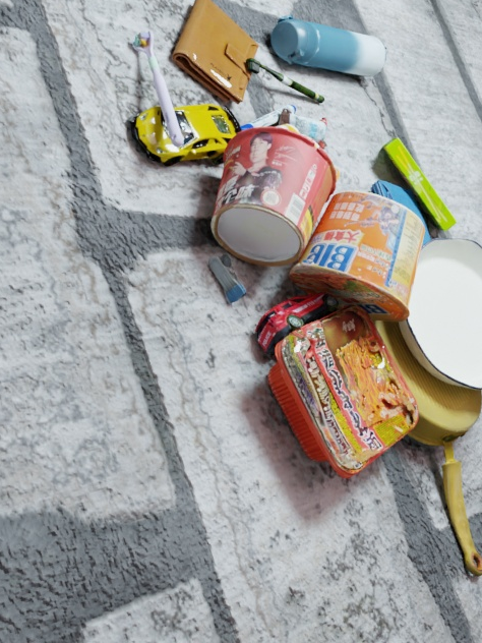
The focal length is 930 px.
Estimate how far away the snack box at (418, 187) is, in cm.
142.0
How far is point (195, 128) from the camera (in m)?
1.062
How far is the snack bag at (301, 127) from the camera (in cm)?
128.0
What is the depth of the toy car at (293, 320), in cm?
107.0
